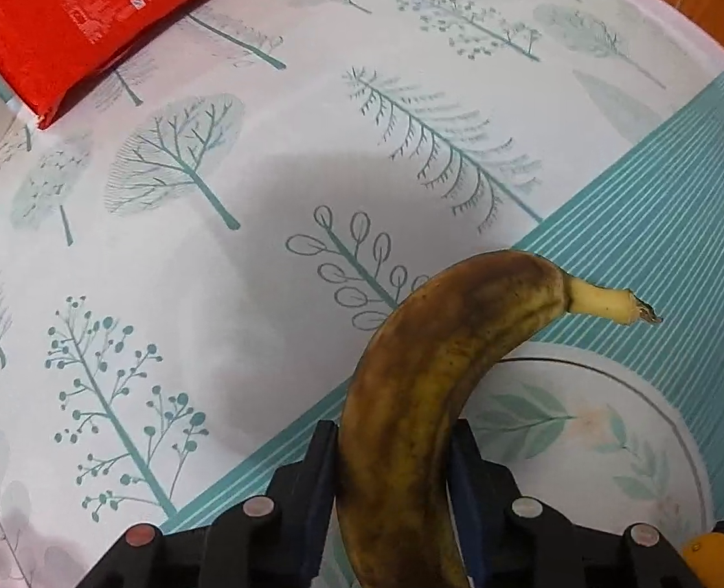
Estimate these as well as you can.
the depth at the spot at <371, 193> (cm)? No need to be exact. 18
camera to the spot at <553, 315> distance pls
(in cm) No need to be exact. 12
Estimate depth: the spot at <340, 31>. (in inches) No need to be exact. 10
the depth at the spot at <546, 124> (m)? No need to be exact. 0.20
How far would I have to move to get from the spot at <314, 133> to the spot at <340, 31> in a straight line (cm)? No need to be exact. 11
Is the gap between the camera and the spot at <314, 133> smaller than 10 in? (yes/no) Yes
